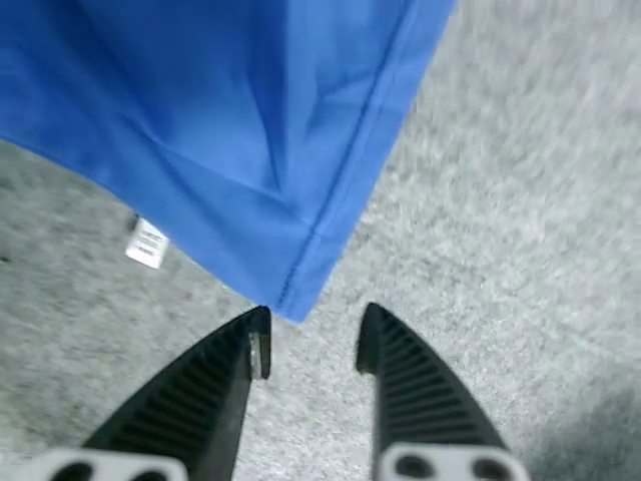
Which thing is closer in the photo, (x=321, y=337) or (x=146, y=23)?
(x=146, y=23)

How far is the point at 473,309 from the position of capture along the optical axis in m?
0.223

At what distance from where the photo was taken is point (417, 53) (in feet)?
0.608

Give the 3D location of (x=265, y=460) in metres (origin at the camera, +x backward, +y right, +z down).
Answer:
(-0.241, -0.033, 0.117)

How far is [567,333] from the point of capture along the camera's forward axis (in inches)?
9.09

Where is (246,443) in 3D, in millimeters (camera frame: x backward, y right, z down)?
(-238, -42, 106)

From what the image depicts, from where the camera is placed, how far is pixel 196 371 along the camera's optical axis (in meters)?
0.100

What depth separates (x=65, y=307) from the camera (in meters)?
0.211

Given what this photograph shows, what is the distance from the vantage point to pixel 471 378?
0.235m

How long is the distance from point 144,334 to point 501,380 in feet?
0.596

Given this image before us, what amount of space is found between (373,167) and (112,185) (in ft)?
0.366

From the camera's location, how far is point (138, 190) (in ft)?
0.634

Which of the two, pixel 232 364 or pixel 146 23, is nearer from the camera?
pixel 232 364

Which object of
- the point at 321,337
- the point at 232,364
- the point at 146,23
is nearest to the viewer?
the point at 232,364

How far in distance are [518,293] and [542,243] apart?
0.088ft

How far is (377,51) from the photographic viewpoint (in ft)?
0.599

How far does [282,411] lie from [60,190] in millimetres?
148
